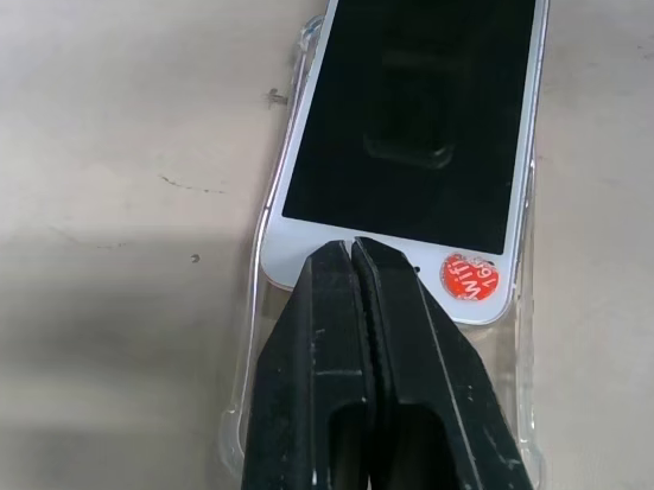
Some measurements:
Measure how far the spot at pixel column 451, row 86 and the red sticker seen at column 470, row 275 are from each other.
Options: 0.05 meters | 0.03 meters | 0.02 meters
0.05 meters
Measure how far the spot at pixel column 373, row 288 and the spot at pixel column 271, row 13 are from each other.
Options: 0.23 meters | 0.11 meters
0.11 meters
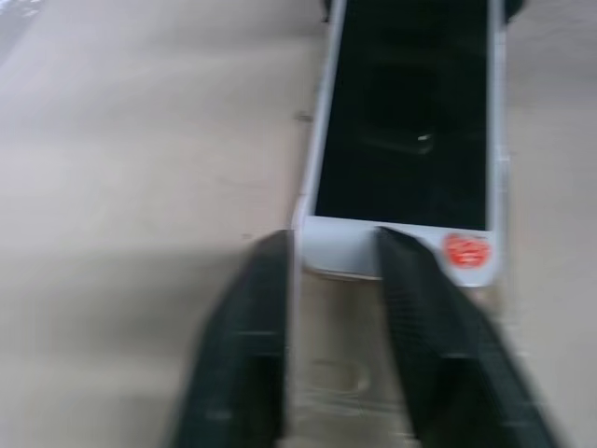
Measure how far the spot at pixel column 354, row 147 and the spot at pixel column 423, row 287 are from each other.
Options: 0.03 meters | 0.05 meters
0.05 meters
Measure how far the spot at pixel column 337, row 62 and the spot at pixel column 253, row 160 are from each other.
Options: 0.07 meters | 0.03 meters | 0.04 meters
0.04 meters
